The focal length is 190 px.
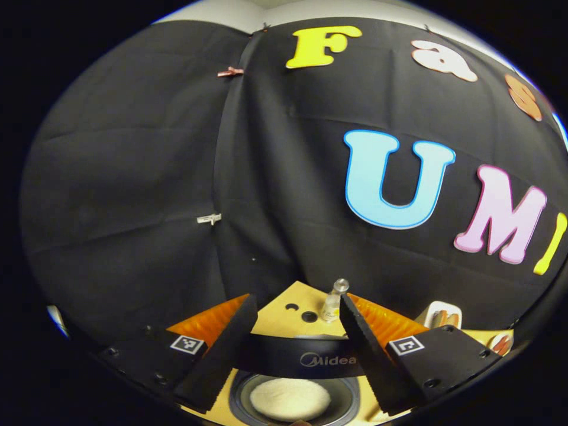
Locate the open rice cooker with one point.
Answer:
[326,358]

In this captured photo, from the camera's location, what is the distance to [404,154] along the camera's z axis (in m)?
0.421

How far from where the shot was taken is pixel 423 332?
0.206 ft

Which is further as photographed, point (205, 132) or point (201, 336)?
point (205, 132)

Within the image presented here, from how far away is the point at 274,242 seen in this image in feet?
2.380

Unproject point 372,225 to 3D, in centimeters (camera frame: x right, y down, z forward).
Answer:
(26.0, 4.2, 51.4)

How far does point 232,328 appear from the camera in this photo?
3.67 inches

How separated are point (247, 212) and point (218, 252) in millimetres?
274

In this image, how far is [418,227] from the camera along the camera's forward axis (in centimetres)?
43.7

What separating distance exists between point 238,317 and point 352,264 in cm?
53.8

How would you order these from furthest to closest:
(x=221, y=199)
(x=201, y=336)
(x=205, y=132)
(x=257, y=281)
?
(x=257, y=281) > (x=221, y=199) > (x=205, y=132) > (x=201, y=336)

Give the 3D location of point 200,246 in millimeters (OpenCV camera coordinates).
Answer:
(-360, 160, 743)

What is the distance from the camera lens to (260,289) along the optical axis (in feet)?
2.772

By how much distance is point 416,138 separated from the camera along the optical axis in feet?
1.261

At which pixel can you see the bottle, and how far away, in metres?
(334, 299), 0.447 metres

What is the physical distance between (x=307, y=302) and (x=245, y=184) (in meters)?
0.547

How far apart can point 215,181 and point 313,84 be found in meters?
0.561

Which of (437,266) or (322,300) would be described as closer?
(437,266)

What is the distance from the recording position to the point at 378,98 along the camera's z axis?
16.02 inches
